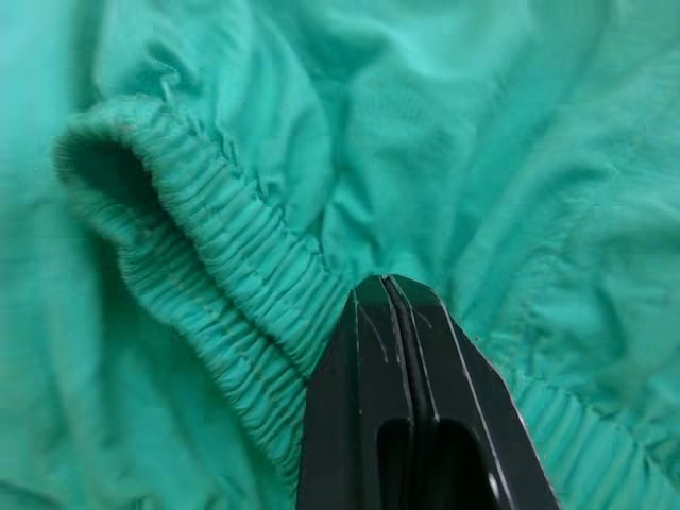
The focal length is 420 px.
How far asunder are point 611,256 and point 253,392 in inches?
3.14

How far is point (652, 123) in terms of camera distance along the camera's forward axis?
91 millimetres

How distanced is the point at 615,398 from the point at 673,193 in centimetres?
4.4

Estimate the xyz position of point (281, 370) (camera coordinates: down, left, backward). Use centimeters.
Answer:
(2.3, 1.2, -8.4)

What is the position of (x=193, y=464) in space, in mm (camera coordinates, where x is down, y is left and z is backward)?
(47, 33, -93)

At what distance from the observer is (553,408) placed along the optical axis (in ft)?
0.27

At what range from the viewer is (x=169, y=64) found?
94mm

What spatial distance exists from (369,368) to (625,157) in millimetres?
76

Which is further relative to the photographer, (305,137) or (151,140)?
(305,137)

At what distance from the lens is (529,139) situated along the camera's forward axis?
3.82 inches

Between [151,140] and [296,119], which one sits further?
[296,119]

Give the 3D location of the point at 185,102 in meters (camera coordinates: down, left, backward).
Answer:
(-0.033, 0.033, -0.090)

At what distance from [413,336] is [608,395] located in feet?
0.16

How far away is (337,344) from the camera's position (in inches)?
2.79

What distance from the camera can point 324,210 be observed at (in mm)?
100

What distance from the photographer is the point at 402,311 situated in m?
0.07

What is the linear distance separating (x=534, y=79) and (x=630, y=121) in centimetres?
2.3

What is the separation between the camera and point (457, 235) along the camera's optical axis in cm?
9.6

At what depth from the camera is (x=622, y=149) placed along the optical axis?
0.09m

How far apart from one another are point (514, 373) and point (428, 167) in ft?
0.16
